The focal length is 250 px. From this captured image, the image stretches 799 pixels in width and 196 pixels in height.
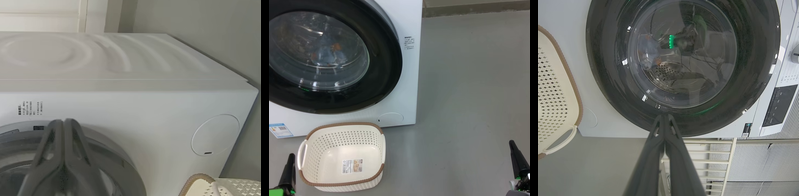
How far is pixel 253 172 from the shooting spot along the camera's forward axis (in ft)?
1.99

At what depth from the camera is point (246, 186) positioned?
0.49 meters

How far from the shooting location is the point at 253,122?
0.62 m

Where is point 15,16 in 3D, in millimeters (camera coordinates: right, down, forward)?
(-505, -369, 1028)

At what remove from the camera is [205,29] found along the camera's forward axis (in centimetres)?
74.3

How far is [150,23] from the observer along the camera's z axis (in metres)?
1.05

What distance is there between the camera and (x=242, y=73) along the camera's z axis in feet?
2.05

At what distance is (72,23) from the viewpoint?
1153mm

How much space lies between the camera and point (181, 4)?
0.84m

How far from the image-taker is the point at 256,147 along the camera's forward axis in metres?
0.61

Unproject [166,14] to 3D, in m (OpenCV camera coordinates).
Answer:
(0.120, -0.290, 0.932)
